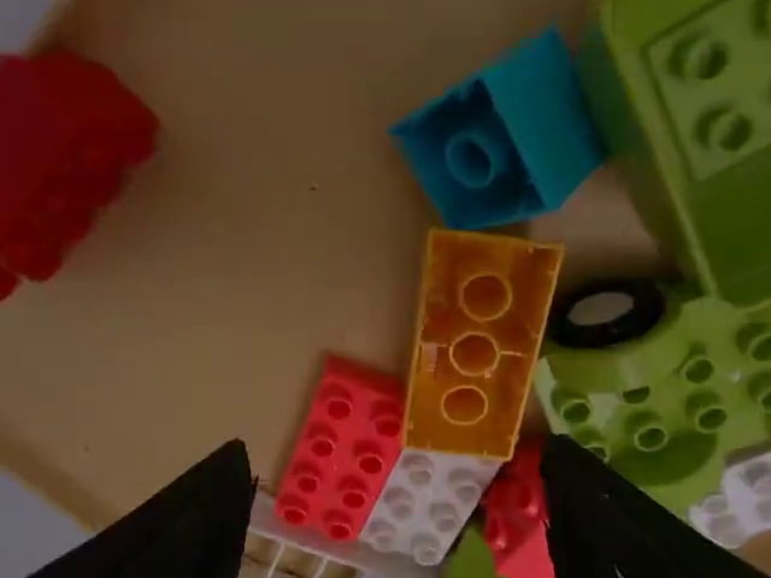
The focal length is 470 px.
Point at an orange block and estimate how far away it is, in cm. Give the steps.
Position in the image: (488, 283)
Opposite edges: (417, 336), (537, 352)
Size in pixels = √((537 − 417)² + (352 − 336)²) = 121 px
Physical size ≈ 3.1 cm
Distance = focal length × physical size / size in pixels = 470 × 3.1 / 121 = 12.0 cm
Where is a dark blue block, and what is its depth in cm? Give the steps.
Position in the image: (501, 149)
Opposite edges: (430, 195), (582, 98)
Size in pixels = √((582 − 430)² + (195 − 98)²) = 180 px
Physical size ≈ 4.0 cm
Distance = focal length × physical size / size in pixels = 470 × 4.0 / 180 = 10.4 cm
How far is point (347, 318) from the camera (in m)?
0.14
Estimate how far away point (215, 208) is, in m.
0.14
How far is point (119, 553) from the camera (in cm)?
5.5
